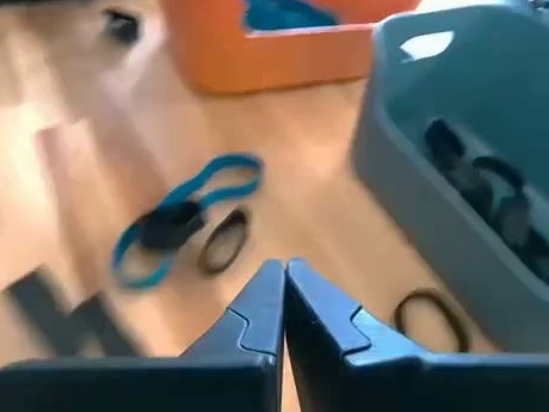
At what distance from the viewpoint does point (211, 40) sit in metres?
0.335

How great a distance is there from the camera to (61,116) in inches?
13.41

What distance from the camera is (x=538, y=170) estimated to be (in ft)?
1.239

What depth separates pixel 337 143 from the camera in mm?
386

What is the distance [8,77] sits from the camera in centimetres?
35.8

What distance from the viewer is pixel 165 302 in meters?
0.258

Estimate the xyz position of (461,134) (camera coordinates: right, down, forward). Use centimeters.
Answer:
(19.4, -7.5, 41.6)

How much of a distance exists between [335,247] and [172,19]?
26.0 centimetres

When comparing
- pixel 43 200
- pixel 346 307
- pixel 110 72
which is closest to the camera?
pixel 346 307

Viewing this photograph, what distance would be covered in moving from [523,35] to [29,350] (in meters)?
0.461

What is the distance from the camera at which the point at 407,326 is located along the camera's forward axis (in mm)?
282

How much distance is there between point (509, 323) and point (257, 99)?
0.958 feet

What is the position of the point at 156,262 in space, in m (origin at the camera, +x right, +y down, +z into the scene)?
(-0.085, 0.040, 0.273)

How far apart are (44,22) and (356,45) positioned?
34.7cm

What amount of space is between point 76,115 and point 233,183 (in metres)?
0.160

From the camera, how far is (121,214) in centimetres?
29.2

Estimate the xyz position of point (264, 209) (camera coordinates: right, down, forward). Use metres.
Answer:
(-0.009, 0.003, 0.321)

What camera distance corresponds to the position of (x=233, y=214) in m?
0.293

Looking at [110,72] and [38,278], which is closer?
[38,278]

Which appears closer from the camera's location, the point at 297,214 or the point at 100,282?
the point at 100,282

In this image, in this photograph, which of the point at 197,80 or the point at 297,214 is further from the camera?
the point at 197,80

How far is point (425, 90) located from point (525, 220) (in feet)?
0.495

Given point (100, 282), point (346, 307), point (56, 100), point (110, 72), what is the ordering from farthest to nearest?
point (110, 72), point (56, 100), point (100, 282), point (346, 307)
